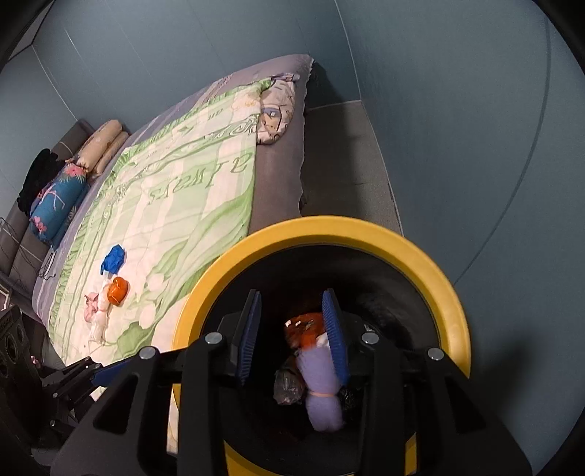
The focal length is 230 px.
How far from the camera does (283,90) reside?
70.9cm

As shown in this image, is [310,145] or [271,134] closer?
[271,134]

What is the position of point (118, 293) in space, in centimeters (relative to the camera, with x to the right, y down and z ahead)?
(-36.9, 11.7, 36.1)

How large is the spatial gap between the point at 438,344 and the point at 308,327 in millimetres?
216

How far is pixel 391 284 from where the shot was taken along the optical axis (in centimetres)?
20.1

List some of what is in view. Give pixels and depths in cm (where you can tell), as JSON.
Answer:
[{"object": "grey floor strip", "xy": [344, 165], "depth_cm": 103.7}, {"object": "pink-white twist", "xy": [95, 311]}]

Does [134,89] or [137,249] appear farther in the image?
[134,89]

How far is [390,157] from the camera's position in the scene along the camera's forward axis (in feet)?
2.674

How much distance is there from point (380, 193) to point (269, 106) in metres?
0.561

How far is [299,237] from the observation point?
22.3 centimetres

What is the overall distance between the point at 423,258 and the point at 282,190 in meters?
0.378

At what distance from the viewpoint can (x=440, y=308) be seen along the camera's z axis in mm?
143

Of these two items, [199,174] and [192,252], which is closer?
[192,252]

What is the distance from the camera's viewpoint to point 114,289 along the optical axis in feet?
1.176

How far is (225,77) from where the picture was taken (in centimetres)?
123.6

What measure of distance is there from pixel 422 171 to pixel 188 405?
53.0 centimetres

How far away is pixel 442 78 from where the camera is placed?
20.0 centimetres

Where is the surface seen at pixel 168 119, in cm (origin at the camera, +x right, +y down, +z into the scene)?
(-82.1, -78.2, 116.7)
